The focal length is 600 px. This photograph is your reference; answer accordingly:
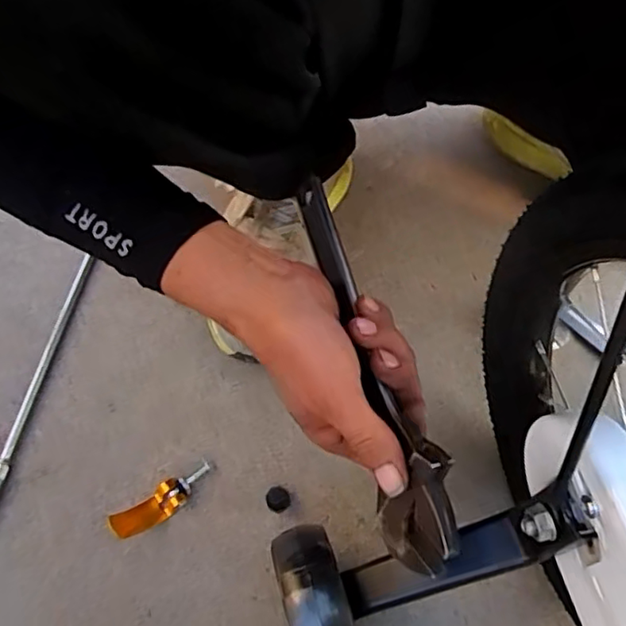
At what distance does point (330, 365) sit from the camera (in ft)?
0.998

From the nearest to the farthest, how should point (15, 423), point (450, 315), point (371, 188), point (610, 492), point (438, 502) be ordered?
point (610, 492)
point (438, 502)
point (15, 423)
point (450, 315)
point (371, 188)

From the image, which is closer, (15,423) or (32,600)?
(32,600)

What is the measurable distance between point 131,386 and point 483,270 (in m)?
0.338

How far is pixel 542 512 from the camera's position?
30.4 centimetres

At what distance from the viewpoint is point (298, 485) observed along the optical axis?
47.4 centimetres

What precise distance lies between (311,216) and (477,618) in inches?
12.31

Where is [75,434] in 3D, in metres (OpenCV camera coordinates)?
(-0.194, 0.100, 0.493)

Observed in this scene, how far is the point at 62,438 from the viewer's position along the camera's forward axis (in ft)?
1.614

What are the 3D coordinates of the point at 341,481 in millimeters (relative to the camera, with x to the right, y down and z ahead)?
(22, 135, 480)

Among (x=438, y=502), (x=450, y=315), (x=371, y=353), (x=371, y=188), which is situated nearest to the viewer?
(x=438, y=502)

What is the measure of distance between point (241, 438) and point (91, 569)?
0.476 ft

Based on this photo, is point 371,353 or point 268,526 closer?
point 371,353

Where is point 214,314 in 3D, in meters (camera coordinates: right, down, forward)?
(-0.053, 0.001, 0.325)

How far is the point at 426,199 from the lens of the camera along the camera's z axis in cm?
61.7

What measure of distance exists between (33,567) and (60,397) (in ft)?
0.432

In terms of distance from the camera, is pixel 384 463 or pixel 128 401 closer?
pixel 384 463

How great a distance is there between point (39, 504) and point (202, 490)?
12.7 cm

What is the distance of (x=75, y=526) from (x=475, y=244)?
42.8 centimetres

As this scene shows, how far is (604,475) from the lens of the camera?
0.898 ft

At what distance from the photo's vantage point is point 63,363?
0.519 m

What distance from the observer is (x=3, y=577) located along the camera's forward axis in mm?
440

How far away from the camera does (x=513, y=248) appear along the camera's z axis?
1.287ft
